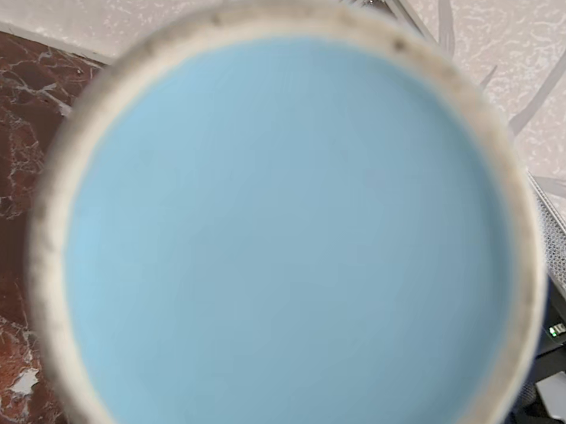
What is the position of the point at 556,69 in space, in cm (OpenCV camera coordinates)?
(44.6, -21.8, 66.2)

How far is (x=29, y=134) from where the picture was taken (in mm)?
411

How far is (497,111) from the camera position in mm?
705

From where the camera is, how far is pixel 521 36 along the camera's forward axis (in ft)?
2.241

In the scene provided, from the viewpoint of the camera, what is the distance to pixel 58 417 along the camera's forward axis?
30.8 cm

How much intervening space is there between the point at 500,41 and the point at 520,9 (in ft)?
0.176

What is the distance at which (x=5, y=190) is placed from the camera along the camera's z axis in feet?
1.187

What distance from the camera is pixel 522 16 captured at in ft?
2.232

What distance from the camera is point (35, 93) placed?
44.3cm

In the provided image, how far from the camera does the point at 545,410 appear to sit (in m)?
0.287

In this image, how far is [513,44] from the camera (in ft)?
2.261

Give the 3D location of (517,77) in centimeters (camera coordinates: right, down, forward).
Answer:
(39.8, -21.6, 68.8)

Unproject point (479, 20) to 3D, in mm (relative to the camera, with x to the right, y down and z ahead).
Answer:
(347, -319, 711)
